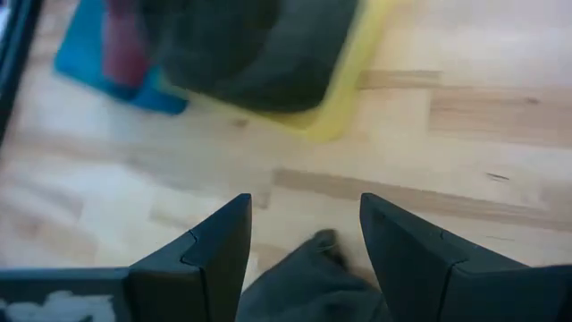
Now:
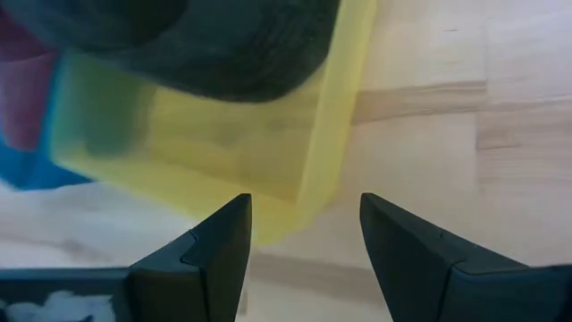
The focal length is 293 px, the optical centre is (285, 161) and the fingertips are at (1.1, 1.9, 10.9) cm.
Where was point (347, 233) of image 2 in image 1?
[346, 156]
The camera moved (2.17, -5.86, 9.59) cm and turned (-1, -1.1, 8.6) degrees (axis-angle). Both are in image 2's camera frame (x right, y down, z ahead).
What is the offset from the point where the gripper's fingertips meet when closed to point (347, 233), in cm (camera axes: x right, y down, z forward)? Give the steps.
Match in image 1: (346, 156)
Lens distortion: small
Without the rotation = (346, 156) rotated by (1, 1.1, -8.6) degrees = (350, 141)
Disparity in y = 141 - 233 = -92 px
Pixels from centre = 141 - 161 = -20 px
Depth = (focal length * move down - pixels from centre * move ahead) / disparity = (293 * (-5.86) - (-20) * 9.59) / (-92) = (-1716.98 - (-191.8)) / (-92) = -1525.18 / (-92) = 16.6 cm
Right of the camera = (x - centre x) * depth / focal length = (347 - 285) * 16.6 / 293 = 3.5 cm
Down from the camera = (y - centre y) * depth / focal length = (233 - 161) * 16.6 / 293 = 4.1 cm
From the fingertips = (right, down, depth) - fingertips = (3.5, 4.1, 16.6) - (1.1, 1.9, 10.9) = (2.4, 2.2, 5.7) cm
Is that point where the fingertips would close? no
